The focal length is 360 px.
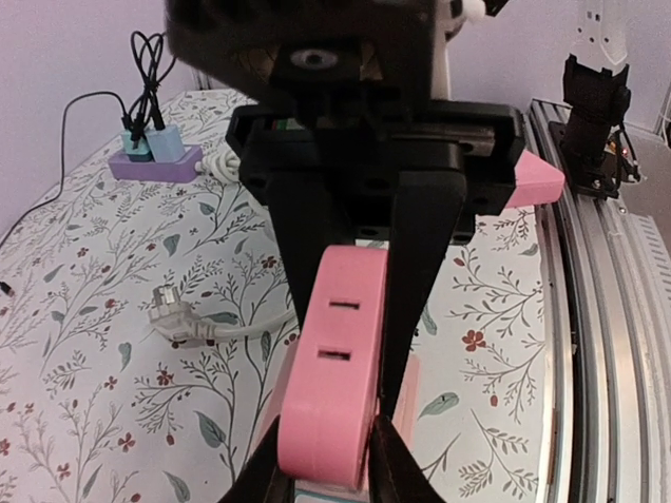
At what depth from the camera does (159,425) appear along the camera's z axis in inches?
8.30

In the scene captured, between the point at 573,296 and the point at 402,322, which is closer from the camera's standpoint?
the point at 402,322

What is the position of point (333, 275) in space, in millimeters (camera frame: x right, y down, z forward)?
(0, 6, 88)

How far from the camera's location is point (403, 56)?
4.6 cm

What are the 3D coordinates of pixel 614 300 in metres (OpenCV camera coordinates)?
(0.249, 0.044, 0.253)

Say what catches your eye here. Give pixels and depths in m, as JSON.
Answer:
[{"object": "plug", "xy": [169, 315], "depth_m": 0.245}]

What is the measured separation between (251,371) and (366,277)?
0.19 m

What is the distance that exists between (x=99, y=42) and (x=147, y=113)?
12.06 inches

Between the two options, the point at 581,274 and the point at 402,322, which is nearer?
the point at 402,322

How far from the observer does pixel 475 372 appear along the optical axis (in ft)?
0.75

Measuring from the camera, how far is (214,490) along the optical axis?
0.18m

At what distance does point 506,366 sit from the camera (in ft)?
0.75

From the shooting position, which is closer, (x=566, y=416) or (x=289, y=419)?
(x=289, y=419)

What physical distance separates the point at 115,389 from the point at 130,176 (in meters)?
0.33

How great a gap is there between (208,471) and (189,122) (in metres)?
0.57

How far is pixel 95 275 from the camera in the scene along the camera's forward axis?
0.32 meters

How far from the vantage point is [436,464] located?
18.6 centimetres

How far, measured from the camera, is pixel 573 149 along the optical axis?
1.311 feet
